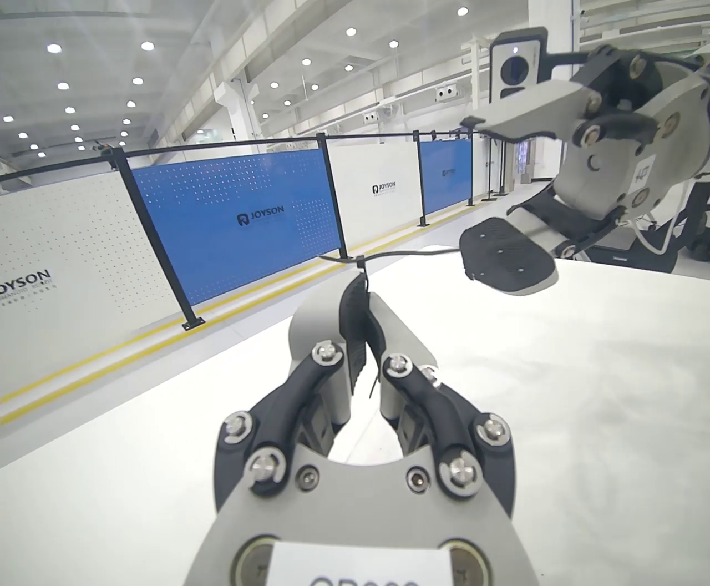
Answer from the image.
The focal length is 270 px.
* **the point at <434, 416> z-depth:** 7 centimetres
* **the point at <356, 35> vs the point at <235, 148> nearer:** The point at <235, 148>
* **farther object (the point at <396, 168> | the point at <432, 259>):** The point at <396, 168>
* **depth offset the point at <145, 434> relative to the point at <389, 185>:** -273 centimetres
